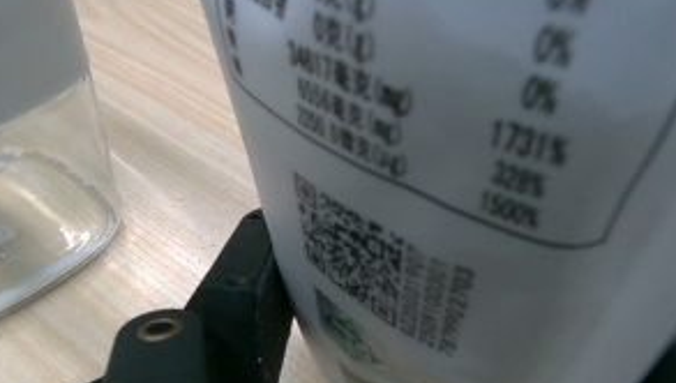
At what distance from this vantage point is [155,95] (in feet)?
0.813

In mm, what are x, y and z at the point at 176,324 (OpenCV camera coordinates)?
(-23, 19, 71)

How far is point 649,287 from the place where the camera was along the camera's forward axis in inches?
1.89

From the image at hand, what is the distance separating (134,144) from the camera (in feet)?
0.730

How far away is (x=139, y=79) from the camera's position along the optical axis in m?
0.256

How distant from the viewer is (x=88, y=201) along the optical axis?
196 millimetres

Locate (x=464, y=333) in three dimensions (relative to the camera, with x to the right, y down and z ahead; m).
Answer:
(0.015, 0.017, 0.060)

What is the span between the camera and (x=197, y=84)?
0.260m

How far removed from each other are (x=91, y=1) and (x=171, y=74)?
0.088m

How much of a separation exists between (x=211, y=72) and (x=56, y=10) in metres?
0.145

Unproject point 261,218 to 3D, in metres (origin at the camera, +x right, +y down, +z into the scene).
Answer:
(-0.014, 0.005, 0.097)

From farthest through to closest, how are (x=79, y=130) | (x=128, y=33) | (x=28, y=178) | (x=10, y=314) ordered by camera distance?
(x=128, y=33) > (x=79, y=130) > (x=28, y=178) > (x=10, y=314)

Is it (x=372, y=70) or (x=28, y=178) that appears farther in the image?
(x=28, y=178)

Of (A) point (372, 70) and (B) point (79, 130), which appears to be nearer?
(A) point (372, 70)

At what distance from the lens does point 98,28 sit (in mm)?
282

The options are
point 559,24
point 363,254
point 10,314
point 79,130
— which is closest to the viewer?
point 559,24

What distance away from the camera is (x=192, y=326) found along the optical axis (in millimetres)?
71

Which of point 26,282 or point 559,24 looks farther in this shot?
point 26,282

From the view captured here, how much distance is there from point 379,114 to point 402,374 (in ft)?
0.140

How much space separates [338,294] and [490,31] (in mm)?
43

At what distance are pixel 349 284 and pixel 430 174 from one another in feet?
0.079

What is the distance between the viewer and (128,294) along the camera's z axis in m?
0.171

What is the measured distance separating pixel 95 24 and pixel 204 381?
27.9cm
